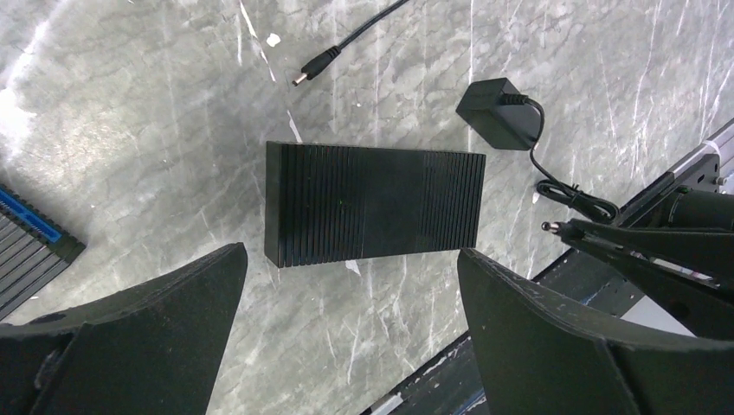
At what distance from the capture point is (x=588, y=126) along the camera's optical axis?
337 mm

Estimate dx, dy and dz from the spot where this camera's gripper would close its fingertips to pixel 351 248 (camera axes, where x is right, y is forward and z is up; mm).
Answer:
(-2, 68, -5)

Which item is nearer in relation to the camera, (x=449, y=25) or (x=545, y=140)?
(x=449, y=25)

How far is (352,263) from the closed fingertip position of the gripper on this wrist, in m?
0.102

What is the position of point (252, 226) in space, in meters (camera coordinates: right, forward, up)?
(-0.065, 0.214, -0.010)

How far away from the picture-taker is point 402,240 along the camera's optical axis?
0.762 ft

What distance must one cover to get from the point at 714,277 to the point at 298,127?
0.682 ft

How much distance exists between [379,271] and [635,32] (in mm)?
331

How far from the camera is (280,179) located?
0.622 ft

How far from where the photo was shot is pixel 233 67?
0.194 meters

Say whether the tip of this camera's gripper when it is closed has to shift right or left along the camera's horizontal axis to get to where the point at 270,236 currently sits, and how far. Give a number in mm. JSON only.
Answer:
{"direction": "left", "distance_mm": 46}

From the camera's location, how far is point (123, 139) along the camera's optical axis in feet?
0.582

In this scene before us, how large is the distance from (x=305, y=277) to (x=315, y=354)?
0.186ft

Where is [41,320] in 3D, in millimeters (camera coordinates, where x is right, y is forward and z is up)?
(-65, 74, -22)

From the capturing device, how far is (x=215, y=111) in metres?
0.194

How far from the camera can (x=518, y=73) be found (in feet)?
0.939

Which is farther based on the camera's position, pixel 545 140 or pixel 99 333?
pixel 545 140

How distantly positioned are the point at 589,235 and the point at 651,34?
27.2 centimetres

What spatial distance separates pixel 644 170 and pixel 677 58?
0.120 metres

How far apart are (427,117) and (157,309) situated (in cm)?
21.0

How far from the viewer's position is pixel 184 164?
0.192 m

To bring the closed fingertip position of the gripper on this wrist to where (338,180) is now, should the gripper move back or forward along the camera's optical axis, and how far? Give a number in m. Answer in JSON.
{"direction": "forward", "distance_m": 0.054}

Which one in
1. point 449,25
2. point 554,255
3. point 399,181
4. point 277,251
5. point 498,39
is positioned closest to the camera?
point 277,251

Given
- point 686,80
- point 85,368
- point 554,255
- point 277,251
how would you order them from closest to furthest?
point 85,368 → point 277,251 → point 554,255 → point 686,80

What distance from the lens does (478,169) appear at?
0.248 m

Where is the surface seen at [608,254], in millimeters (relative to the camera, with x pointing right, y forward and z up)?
(131, 200, -24)

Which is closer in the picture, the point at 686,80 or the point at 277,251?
the point at 277,251
